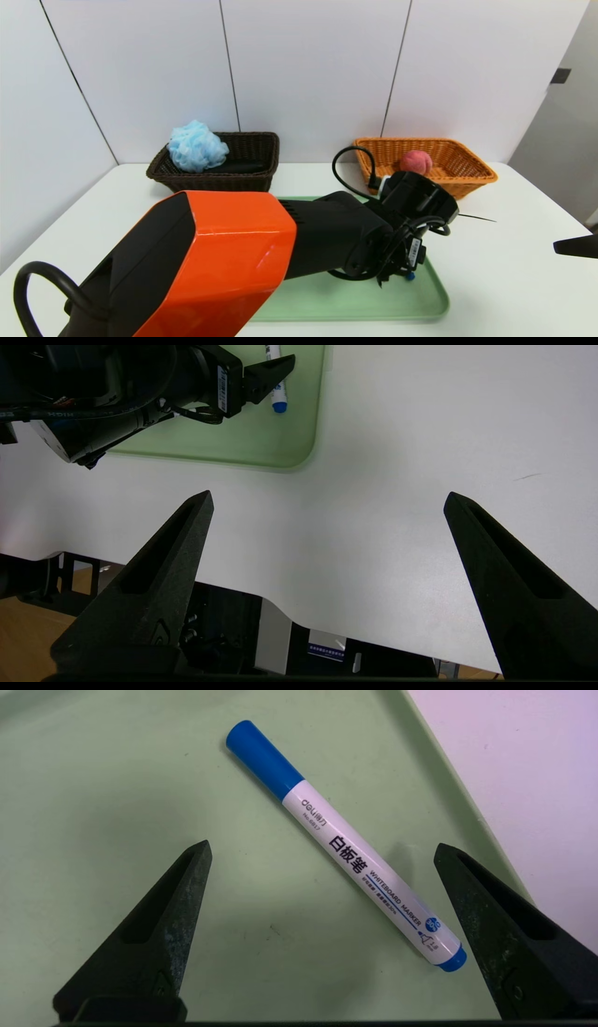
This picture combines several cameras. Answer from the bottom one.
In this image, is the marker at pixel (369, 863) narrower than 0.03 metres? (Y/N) Y.
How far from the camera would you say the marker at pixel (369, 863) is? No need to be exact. I'd say 13 centimetres.
